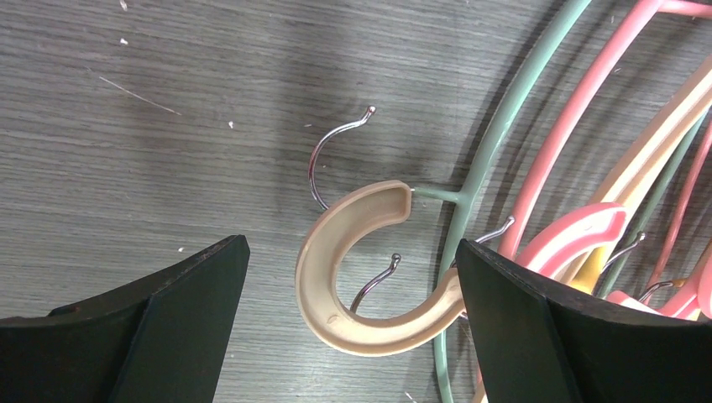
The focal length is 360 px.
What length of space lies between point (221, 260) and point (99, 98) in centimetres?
10.6

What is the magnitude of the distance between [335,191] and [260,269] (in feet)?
0.198

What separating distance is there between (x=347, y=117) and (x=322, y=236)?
0.068 metres

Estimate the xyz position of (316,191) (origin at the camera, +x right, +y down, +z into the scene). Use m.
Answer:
(-0.020, -0.007, 0.188)

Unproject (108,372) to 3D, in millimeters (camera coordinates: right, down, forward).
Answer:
(-46, 31, 67)

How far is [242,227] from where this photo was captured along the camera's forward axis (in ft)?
0.626

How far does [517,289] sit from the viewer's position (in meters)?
0.094

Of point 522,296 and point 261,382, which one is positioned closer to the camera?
point 522,296

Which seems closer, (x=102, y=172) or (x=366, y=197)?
(x=366, y=197)

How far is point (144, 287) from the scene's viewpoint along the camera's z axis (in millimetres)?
90

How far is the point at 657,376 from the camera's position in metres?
0.054

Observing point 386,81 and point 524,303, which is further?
point 386,81

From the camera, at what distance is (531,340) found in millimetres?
87

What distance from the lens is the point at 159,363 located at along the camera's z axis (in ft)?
0.275

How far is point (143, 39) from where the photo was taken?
15.8 centimetres

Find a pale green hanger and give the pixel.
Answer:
[491, 147]

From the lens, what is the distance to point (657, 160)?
15.2cm

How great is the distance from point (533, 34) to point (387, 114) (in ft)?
0.261

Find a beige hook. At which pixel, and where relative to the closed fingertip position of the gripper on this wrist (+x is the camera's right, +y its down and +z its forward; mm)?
(323,269), offset (-10, 7, -10)
